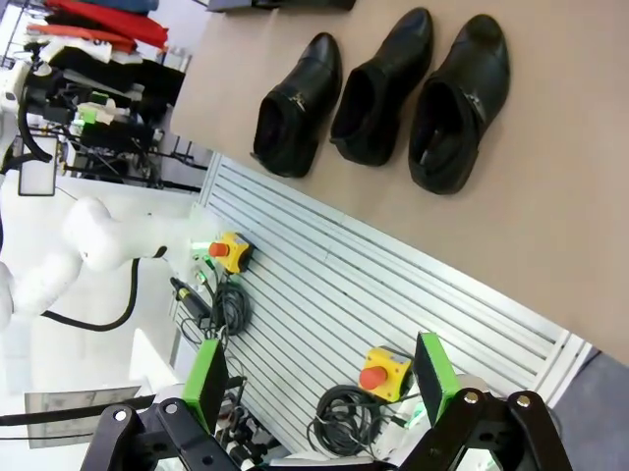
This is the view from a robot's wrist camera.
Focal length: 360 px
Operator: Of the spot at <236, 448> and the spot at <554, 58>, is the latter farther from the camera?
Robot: No
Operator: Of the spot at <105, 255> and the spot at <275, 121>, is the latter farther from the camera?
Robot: No
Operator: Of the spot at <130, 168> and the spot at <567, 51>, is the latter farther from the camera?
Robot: No
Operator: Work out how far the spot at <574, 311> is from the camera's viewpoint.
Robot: The camera is 34.9 centimetres from the spot at <574, 311>.
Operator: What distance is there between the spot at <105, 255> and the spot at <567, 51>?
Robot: Around 92.1 centimetres, point to point.
